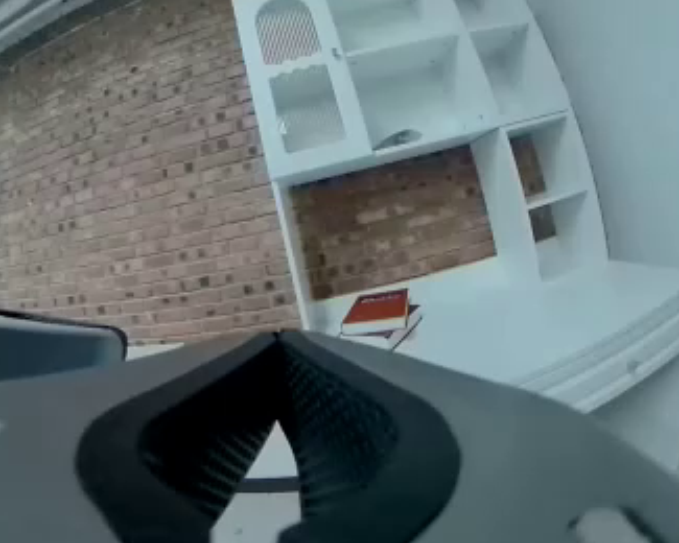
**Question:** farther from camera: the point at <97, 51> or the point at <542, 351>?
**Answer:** The point at <97, 51>.

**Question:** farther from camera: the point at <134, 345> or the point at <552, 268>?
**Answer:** The point at <134, 345>.

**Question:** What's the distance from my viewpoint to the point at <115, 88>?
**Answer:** About 101.4 cm.

